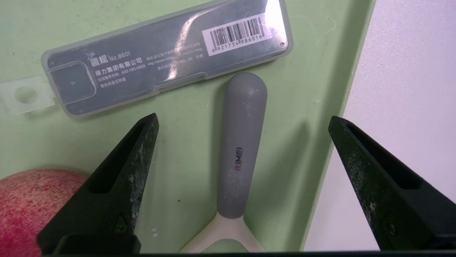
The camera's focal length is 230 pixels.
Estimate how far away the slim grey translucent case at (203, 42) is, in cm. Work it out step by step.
Real size ~ 12.8 cm
Edge pixels: (51, 88), (288, 17)
Size in pixels = sqrt((288 - 51)**2 + (88 - 17)**2) = 247 px
Distance from the camera = focal length * real size / size in pixels = 230 * 12.8 / 247 = 11.9 cm
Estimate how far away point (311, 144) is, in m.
0.148
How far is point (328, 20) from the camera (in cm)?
13.2
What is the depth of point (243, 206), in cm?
13.8
